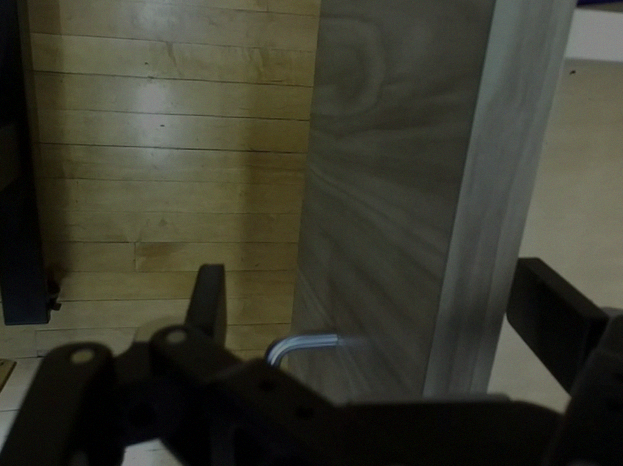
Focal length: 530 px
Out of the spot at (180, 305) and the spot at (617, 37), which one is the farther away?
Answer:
the spot at (180, 305)
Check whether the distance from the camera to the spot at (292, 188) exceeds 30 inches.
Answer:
yes
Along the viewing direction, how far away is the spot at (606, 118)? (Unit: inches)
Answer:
10.2 inches
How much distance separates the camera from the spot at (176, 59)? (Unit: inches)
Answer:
35.6 inches
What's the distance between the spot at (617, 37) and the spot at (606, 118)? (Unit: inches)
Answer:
4.7 inches
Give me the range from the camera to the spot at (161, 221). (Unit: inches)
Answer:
39.0 inches
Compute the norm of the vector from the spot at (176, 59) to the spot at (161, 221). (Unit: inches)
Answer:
11.8 inches
